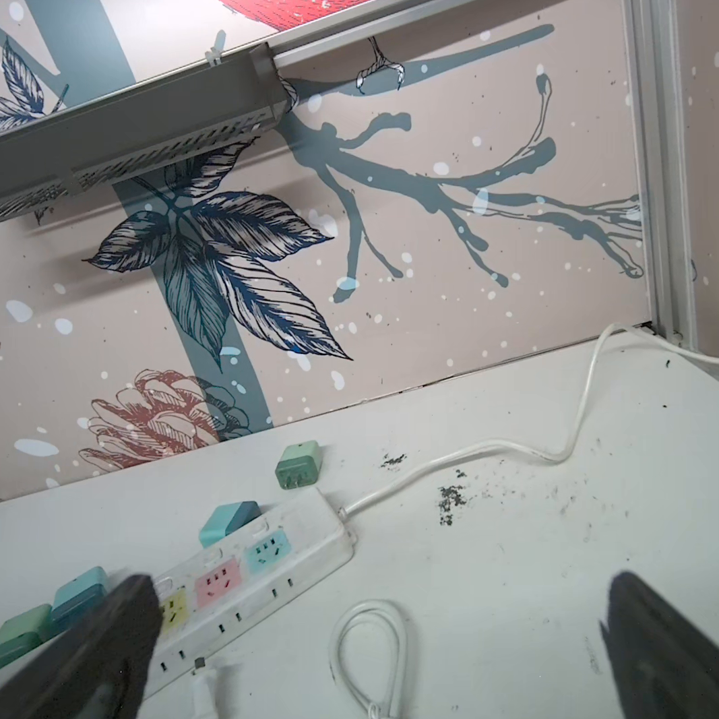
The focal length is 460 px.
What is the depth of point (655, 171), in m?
0.54
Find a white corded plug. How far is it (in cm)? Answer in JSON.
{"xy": [206, 677], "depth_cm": 32.0}
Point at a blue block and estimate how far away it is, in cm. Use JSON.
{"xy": [233, 515], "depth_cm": 43.3}
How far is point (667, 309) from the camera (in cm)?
59.7
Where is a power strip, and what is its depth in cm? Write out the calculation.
Position in the image: (256, 571)
Edges: (204, 550), (255, 625)
Size in pixels = sqrt((255 - 204)**2 + (625 - 550)**2) = 91 px
Real size ~ 7.6 cm
Depth = focal length * real size / size in pixels = 460 * 7.6 / 91 = 38.4 cm
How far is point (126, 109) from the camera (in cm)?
39.7
